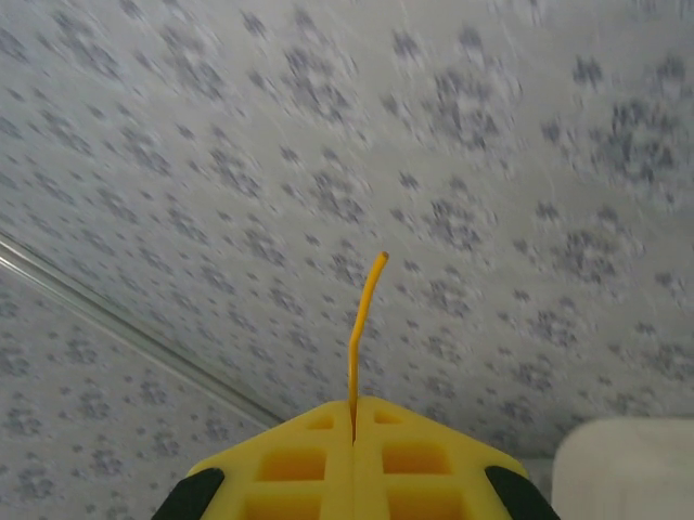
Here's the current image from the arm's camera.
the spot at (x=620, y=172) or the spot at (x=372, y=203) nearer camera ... the spot at (x=620, y=172)
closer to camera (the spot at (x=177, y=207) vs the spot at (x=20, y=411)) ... the spot at (x=177, y=207)
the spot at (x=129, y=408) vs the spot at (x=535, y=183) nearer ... the spot at (x=535, y=183)
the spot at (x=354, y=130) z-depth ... 26.4 centimetres
